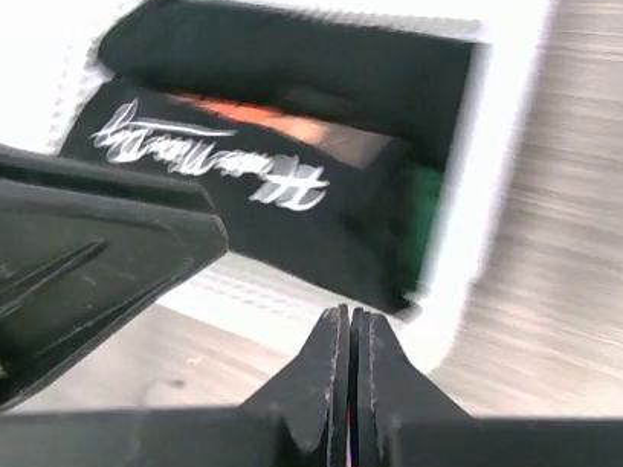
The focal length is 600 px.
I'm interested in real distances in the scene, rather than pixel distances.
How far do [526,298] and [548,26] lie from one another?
0.532 ft

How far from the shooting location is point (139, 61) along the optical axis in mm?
435

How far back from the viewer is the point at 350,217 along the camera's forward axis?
29.6cm

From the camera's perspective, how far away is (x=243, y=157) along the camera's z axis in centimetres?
32.6

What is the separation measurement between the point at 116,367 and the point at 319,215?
0.307 m

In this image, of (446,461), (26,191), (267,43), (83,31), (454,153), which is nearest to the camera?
(446,461)

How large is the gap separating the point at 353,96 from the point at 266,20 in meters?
0.092

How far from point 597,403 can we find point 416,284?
0.407 feet

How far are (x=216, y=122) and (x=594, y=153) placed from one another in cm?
21.6

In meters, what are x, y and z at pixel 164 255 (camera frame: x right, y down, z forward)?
(-0.043, 0.007, 0.180)

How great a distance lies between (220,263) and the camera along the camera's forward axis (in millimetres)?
383

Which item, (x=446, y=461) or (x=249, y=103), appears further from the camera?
(x=249, y=103)

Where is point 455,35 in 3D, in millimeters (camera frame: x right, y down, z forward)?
(92, -126, 378)

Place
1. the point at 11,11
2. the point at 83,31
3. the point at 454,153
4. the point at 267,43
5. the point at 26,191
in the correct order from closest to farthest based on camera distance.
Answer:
the point at 26,191 → the point at 454,153 → the point at 267,43 → the point at 83,31 → the point at 11,11

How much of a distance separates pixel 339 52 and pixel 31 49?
1.173 feet

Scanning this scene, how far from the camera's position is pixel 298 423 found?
0.258 feet

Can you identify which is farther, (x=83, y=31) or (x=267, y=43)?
(x=83, y=31)

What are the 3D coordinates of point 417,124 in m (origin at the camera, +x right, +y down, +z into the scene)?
(0.057, -0.058, 0.318)

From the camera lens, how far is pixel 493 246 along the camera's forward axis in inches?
13.97

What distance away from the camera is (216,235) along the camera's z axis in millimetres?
185

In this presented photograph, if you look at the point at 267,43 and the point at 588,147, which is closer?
the point at 588,147

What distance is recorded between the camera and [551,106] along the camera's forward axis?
1.124ft

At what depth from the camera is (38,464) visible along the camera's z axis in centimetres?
3.4
